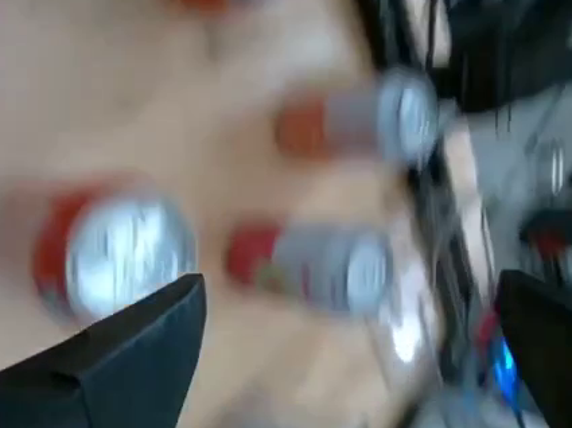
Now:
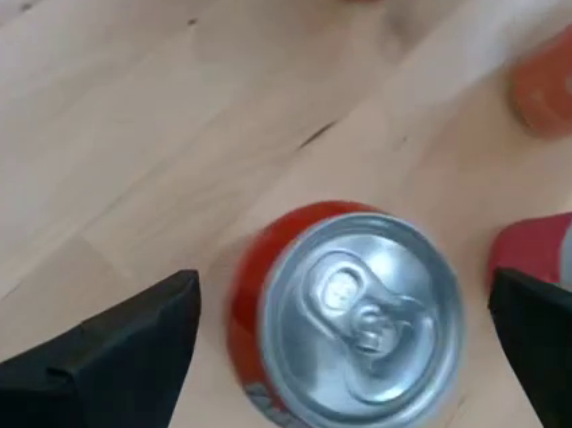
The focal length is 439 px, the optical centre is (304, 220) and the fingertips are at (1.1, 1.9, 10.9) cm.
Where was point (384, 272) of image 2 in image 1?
[153, 231]
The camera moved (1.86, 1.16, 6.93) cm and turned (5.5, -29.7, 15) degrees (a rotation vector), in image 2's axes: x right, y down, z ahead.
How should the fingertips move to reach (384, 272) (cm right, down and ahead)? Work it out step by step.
Match in image 1: (153, 231)
Lens distortion: small, but the parallax is too slight for a reliable depth
Estimated depth: about 10.6 cm
Right of the camera = (x - centre x) * depth / focal length = (384 - 304) * 10.6 / 439 = 1.9 cm
Down from the camera = (y - centre y) * depth / focal length = (272 - 220) * 10.6 / 439 = 1.3 cm
From the fingertips = (right, down, depth) - fingertips = (1.9, 1.3, 10.6) - (1.1, 1.9, 10.9) = (0.8, -0.6, -0.3) cm
Between the fingers? yes
